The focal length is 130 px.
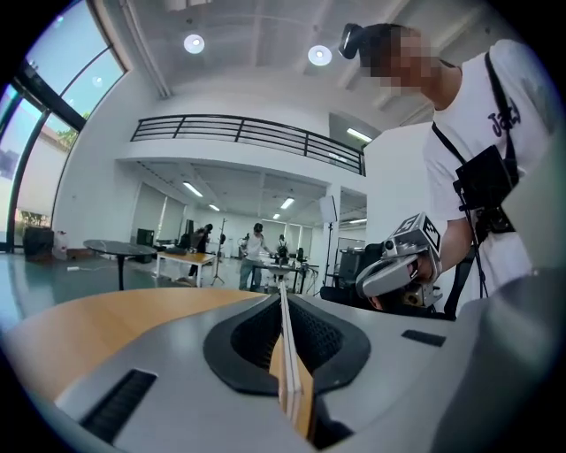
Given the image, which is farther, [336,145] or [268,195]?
[268,195]

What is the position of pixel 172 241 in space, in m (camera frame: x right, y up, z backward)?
(-4.751, -0.430, -4.867)

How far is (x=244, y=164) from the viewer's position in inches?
84.75

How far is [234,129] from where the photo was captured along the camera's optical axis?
2283 mm

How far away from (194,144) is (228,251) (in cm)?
443.1

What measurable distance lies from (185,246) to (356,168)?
267.03 inches

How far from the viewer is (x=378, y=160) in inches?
89.06

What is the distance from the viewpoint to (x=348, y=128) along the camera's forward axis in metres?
3.338

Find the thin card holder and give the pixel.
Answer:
[287, 366]

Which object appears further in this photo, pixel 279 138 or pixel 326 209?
pixel 279 138

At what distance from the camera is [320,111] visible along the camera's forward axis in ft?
9.127

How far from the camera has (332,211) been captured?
5.837ft

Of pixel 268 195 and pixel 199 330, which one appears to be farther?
pixel 268 195

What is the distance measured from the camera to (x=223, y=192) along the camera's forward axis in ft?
13.885

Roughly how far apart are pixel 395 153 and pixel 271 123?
100.37 inches

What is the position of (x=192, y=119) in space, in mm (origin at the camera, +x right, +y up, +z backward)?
(-2005, 2543, -2143)

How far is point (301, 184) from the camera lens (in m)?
3.187

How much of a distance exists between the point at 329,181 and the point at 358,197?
1.458m
